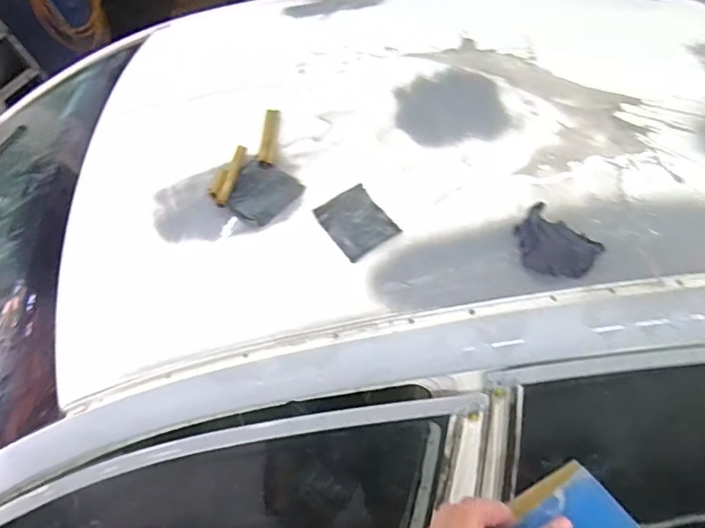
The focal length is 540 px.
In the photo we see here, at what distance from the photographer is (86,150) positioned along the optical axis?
3.527 ft

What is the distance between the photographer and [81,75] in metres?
1.338

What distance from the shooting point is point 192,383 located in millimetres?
736

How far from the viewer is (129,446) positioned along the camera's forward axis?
0.736m

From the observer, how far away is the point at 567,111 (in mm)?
899

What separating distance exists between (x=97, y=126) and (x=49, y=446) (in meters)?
0.645

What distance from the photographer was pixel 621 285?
73.4 centimetres

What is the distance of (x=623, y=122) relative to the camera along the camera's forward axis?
88.2 centimetres

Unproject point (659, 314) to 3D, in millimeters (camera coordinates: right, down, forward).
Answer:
(413, 68, 721)

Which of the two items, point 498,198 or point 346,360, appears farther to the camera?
point 498,198

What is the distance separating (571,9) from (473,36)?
0.230m

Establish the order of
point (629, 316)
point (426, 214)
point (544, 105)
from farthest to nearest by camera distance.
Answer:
point (544, 105)
point (426, 214)
point (629, 316)

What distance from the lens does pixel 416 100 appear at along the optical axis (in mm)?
948

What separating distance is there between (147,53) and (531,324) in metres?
1.060

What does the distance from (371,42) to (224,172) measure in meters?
0.432

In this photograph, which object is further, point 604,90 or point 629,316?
point 604,90

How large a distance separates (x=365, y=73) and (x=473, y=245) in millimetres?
430

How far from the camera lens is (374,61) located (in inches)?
40.46

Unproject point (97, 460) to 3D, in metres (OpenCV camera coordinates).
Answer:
(-0.349, 0.270, 0.735)

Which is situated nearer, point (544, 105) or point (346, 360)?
point (346, 360)

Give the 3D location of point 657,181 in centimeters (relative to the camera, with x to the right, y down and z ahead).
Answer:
(46.4, -12.6, 81.7)

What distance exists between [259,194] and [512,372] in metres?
0.472

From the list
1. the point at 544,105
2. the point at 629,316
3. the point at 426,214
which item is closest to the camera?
the point at 629,316
